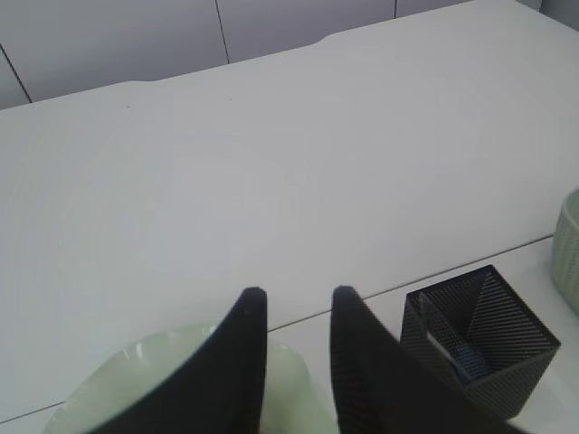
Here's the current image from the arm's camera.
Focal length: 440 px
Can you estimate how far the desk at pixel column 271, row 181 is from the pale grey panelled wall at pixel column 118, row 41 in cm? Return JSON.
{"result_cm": 50.0}
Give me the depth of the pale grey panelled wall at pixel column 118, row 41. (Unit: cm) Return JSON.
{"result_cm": 87.2}
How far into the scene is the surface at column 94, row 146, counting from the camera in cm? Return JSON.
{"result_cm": 70.7}
